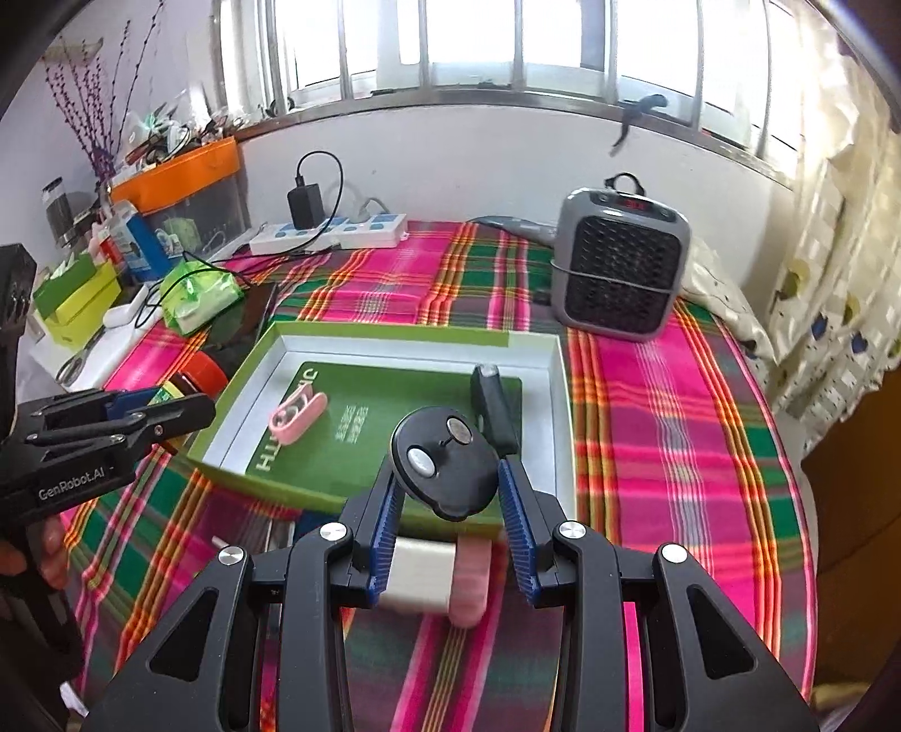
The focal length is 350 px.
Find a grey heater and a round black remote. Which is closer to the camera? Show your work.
Grey heater: pixel (620, 248), depth ≈ 23.6 cm
Round black remote: pixel (442, 461), depth ≈ 10.7 cm
Compare the depths: 10.7 < 23.6
Closer: round black remote
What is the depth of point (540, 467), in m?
0.209
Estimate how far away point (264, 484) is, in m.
0.167
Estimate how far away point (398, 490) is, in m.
0.103
